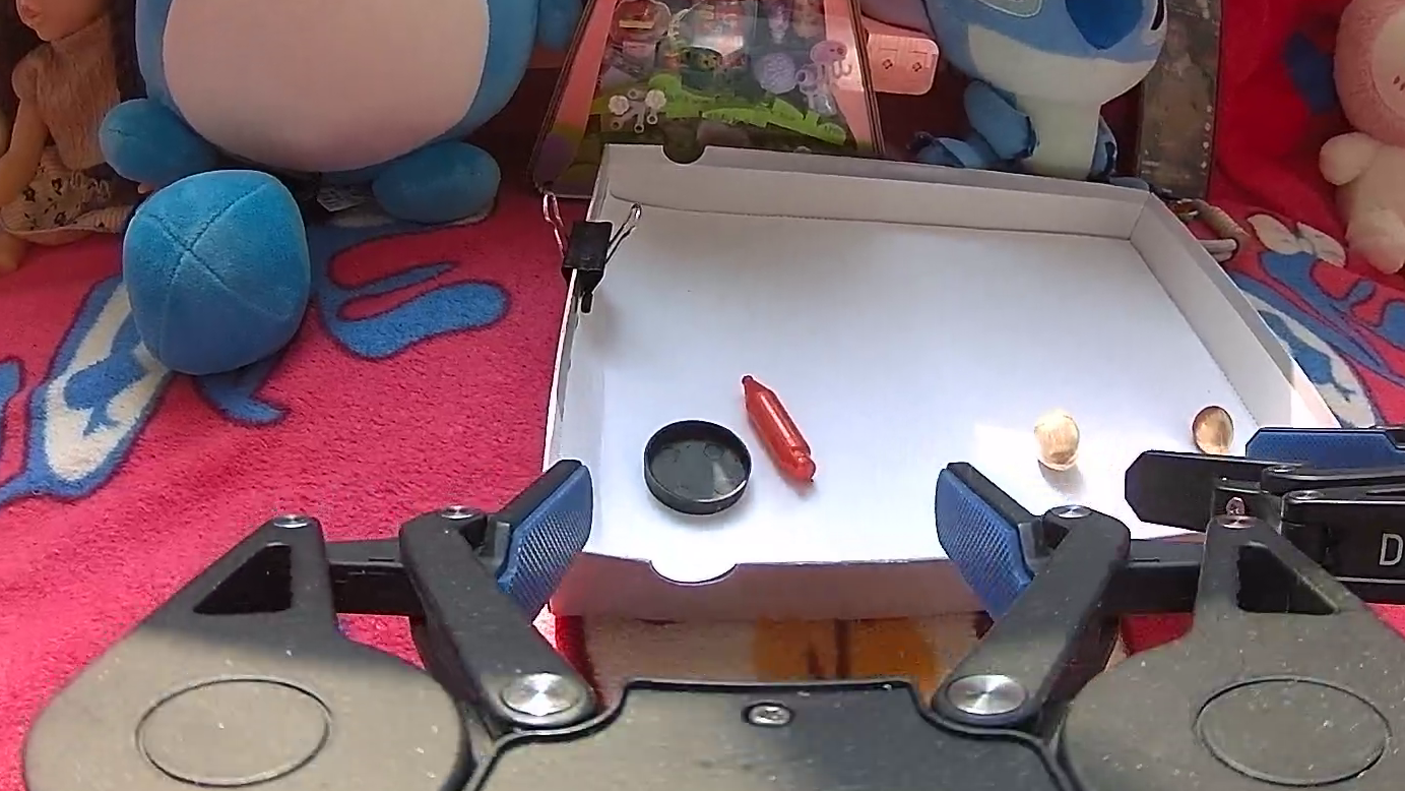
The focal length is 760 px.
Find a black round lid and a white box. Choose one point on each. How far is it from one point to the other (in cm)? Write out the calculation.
Black round lid: at (697, 464), depth: about 23.8 cm
White box: at (916, 307), depth: about 33.1 cm
Difference in the image plane: about 10.1 cm
Depth difference = 33.1 - 23.8 = 9.3 cm
Distance = sqrt(difference in the image plane^2 + depth difference^2) = sqrt(10.1^2 + 9.3^2) = 13.7 cm
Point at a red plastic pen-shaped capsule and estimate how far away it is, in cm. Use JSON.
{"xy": [770, 422], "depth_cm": 25.2}
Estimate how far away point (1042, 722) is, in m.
0.06
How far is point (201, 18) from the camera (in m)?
0.23
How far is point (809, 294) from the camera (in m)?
0.33
